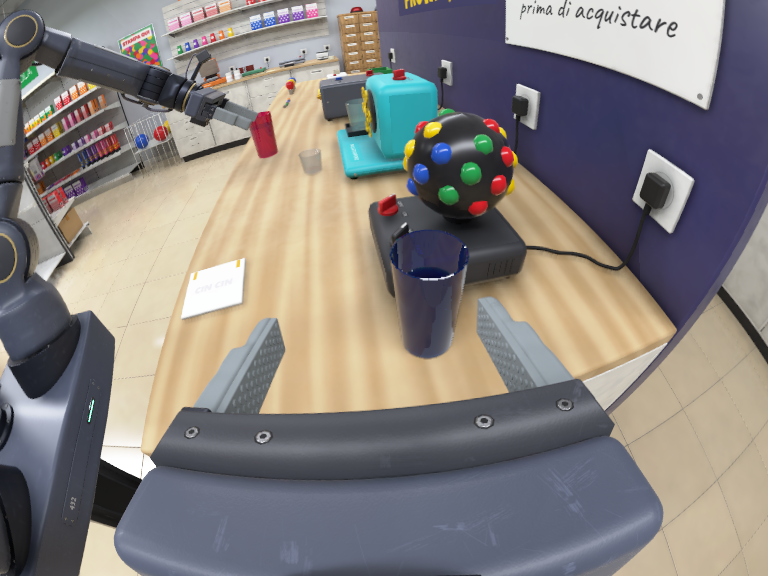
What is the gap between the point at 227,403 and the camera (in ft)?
0.319

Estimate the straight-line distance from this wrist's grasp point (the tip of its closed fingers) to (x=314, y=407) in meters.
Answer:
0.187

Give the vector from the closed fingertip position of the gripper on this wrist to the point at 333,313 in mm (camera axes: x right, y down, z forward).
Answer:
(-59, 12, 231)

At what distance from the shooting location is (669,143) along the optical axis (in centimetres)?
27.4

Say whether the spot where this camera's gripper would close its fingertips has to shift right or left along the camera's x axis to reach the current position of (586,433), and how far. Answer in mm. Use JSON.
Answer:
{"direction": "right", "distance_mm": 47}

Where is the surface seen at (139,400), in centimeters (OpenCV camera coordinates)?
(-121.8, 56.0, 123.6)

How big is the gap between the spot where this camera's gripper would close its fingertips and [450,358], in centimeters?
19.6

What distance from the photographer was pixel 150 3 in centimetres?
234.2

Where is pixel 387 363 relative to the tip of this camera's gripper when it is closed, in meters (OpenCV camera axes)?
(0.007, 0.061, 0.175)

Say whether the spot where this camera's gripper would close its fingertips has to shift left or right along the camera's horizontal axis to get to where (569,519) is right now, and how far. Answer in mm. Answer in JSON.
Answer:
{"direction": "right", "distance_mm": 34}

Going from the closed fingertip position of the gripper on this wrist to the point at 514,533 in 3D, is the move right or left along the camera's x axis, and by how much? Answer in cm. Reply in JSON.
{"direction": "right", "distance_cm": 2.4}

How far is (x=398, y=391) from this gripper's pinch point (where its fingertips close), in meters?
0.174

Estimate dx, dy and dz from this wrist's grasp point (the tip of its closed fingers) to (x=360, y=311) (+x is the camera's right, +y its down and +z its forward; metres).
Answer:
(-0.026, 0.009, 0.230)

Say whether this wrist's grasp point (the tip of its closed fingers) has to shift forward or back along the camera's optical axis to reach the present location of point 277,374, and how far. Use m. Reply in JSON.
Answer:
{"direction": "forward", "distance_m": 0.173}

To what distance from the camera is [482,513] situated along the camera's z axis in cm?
4.4

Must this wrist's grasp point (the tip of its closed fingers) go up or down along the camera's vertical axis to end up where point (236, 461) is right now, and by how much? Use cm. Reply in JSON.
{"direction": "down", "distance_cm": 1.9}

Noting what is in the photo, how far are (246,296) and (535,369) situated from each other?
0.407m

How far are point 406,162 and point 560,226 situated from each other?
0.299 meters

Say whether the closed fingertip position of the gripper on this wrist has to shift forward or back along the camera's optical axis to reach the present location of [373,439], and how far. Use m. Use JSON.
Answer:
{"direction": "back", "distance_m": 0.098}

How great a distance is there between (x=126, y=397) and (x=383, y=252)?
1694 millimetres
